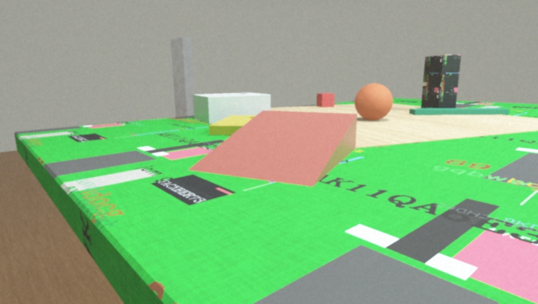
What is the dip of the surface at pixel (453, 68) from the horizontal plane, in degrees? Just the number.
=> 90
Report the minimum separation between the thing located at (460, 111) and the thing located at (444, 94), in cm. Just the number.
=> 0.7
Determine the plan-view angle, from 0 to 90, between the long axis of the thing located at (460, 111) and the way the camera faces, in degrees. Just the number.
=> 87
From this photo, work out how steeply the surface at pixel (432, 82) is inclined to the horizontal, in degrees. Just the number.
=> 90
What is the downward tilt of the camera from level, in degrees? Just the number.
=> 12
